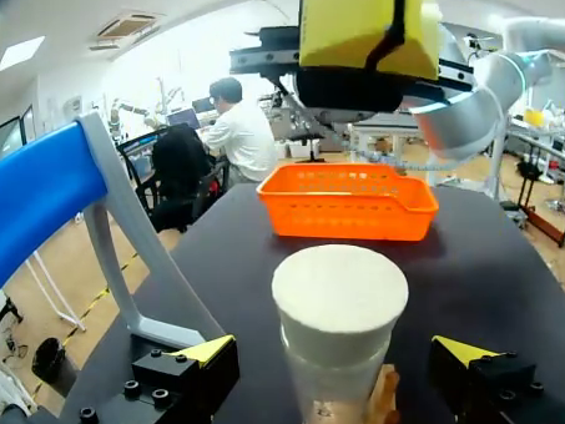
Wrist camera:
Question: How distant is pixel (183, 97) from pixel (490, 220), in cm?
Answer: 355.7

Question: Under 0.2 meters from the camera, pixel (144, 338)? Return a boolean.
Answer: false

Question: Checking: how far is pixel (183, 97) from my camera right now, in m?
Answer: 3.111

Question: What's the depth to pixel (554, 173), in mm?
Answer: 2475

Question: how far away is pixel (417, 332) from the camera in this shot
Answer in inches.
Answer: 9.7

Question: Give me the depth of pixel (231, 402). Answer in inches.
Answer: 8.2

